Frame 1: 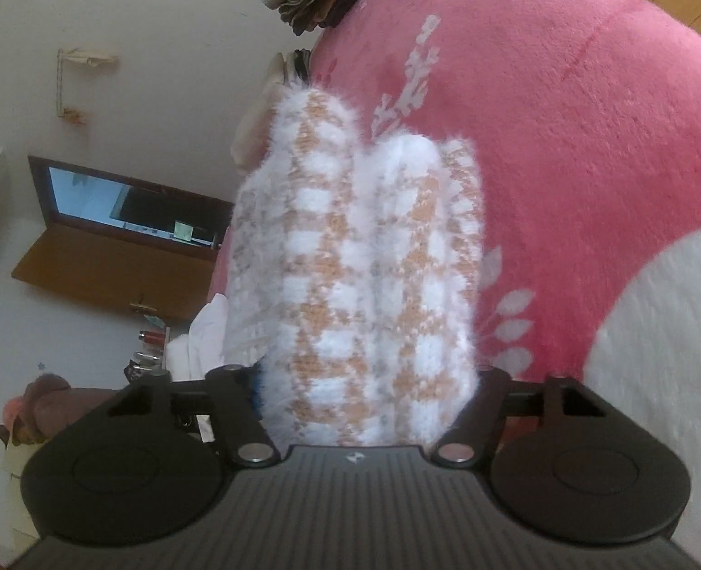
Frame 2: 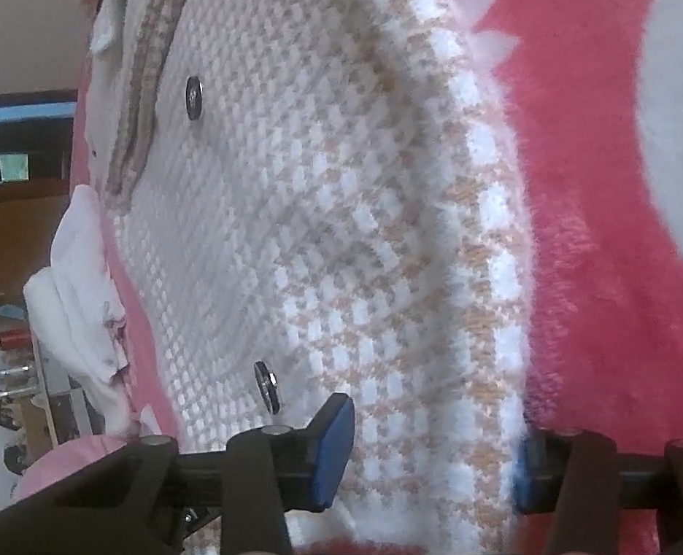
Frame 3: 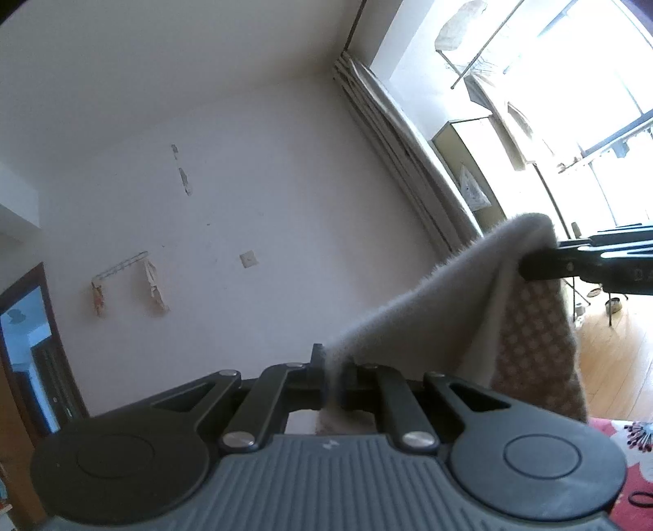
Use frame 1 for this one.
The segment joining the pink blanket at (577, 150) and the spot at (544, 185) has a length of 2.2 cm.
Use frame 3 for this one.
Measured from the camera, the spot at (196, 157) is 194.2 cm away.
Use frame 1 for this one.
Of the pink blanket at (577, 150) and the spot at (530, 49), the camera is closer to the pink blanket at (577, 150).
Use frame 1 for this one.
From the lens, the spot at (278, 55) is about 63.3 cm away.
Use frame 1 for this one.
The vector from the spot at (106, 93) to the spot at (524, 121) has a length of 203.5 cm.
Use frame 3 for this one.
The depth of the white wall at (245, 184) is 195.5 cm.
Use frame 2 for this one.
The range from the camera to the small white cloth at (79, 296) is 73.7 cm.
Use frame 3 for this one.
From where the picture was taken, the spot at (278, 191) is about 197.8 cm away.
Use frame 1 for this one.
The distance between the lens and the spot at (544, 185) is 12.4 cm.
